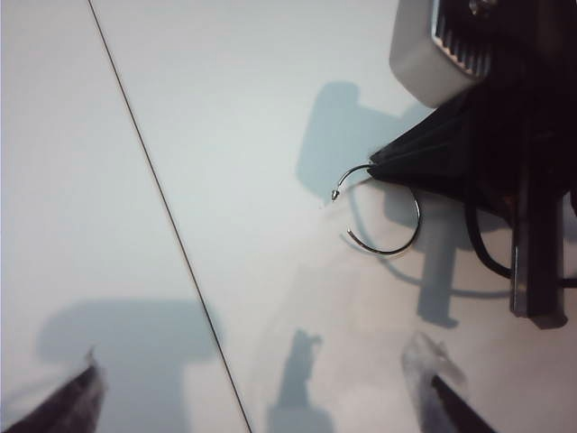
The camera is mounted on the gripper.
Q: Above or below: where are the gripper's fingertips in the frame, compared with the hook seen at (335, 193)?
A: below
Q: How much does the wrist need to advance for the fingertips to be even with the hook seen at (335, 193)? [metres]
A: 0.157
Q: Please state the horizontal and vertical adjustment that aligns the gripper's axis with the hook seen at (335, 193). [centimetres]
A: 3.2 right; 2.7 down
